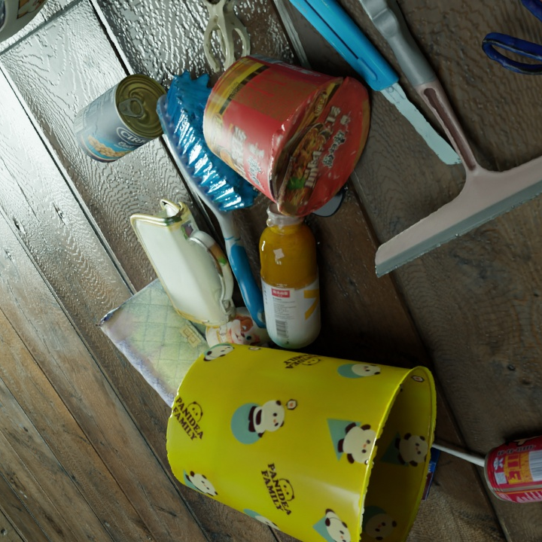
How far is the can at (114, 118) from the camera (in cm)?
82.4
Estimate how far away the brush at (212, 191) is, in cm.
80.6
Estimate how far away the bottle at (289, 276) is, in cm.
80.5
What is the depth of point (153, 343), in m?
0.94
